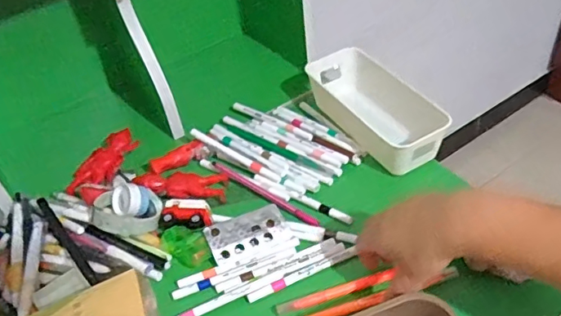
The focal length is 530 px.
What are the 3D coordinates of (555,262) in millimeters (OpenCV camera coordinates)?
(198, 75, 363)

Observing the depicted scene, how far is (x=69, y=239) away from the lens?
0.573 metres

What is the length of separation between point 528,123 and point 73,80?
1.222 meters

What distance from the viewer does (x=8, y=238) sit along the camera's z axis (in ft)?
1.903

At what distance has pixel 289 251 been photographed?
56.4cm

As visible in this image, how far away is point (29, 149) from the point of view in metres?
0.772

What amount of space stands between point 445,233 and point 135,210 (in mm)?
354

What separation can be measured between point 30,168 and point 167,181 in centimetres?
26.0

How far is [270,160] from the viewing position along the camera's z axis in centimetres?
65.5

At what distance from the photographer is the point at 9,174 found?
75.6 centimetres

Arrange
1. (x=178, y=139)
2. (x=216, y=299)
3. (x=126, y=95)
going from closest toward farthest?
(x=216, y=299) → (x=178, y=139) → (x=126, y=95)

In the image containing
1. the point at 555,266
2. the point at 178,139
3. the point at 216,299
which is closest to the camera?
the point at 555,266

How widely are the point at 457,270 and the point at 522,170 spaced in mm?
1124

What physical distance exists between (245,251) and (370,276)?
0.136m

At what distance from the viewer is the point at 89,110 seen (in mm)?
801

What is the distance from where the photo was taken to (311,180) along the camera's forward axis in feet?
2.077

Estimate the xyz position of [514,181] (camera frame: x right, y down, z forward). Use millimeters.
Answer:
(702, 71, 1535)

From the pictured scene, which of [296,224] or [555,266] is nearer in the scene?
[555,266]

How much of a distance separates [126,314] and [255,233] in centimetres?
17.8

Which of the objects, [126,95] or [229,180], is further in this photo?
[126,95]

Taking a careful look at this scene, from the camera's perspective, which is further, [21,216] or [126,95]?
[126,95]

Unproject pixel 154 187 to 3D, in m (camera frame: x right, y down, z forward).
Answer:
(-0.148, 0.035, 0.631)

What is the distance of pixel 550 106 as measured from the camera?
1.411m
